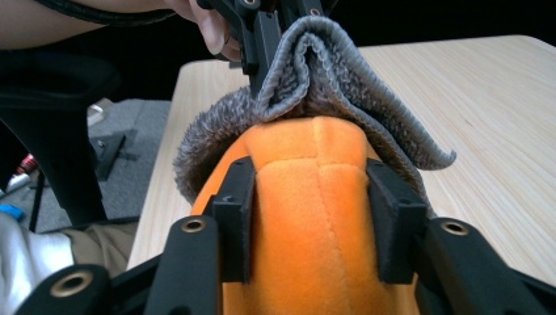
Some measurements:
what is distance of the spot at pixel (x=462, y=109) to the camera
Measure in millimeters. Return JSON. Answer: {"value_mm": 341}
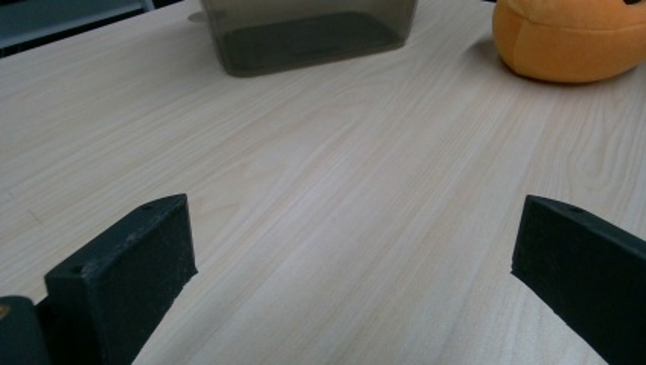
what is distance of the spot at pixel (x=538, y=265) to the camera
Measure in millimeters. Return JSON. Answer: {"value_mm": 74}
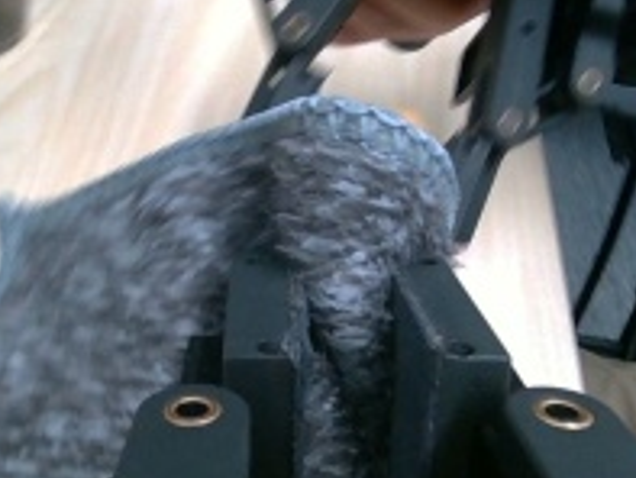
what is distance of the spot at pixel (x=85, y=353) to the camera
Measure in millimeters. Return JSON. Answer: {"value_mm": 108}
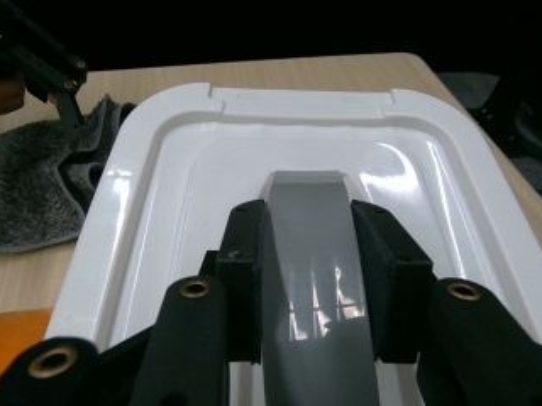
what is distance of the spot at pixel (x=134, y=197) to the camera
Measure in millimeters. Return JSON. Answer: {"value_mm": 126}
